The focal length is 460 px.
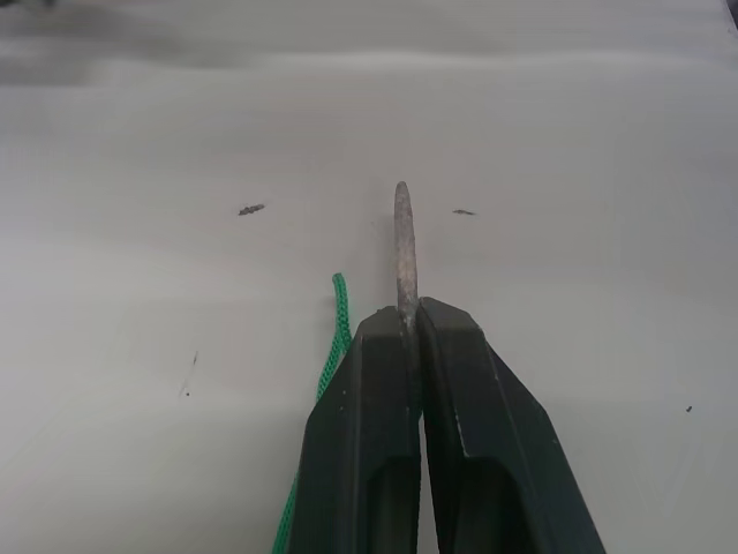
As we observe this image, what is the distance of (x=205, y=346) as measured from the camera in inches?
4.78

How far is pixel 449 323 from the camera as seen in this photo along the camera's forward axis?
0.259 ft

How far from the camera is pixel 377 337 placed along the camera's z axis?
0.251 ft

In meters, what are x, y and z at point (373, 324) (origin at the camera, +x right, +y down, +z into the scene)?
(0.001, 0.009, 0.082)

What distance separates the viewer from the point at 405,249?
0.339 feet

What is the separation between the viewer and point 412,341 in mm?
86

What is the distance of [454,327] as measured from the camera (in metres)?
0.08

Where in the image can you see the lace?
(343,313)

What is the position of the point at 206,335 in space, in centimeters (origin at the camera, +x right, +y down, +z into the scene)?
(-4.4, 1.6, 12.3)

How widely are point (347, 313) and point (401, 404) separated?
0.173ft

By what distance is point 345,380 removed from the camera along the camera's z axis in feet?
0.23

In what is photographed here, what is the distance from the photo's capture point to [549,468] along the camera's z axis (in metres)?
0.06
